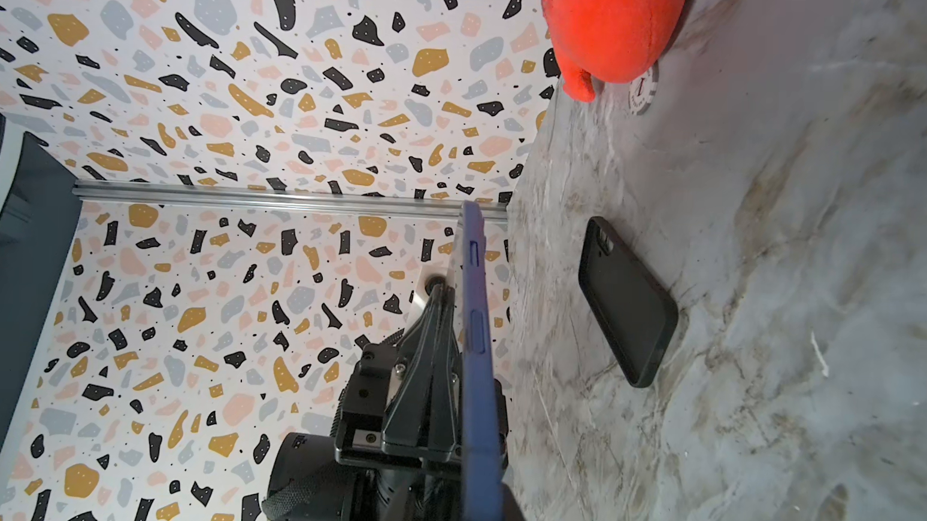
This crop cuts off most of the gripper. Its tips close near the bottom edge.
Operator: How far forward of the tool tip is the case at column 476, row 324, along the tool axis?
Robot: 3 cm
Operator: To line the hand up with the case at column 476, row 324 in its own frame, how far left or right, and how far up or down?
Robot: 1 cm to the right, 3 cm up
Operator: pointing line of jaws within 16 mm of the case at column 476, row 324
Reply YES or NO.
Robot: NO
